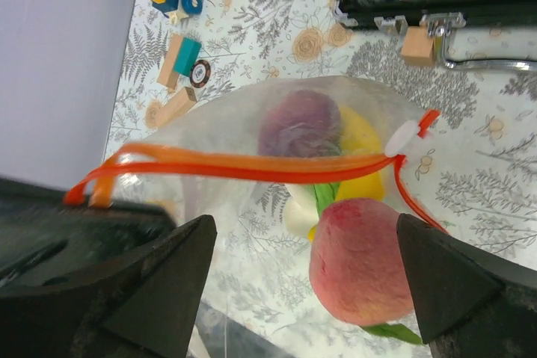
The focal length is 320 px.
The red fruit near (360,284), left or right of the fingertips, and how much? (Unit: m) Use signs: + is left.
Answer: -0.029
Work out how far the red fruit near (360,284) is from the camera's viewpoint. (Unit: m)
Answer: 0.168
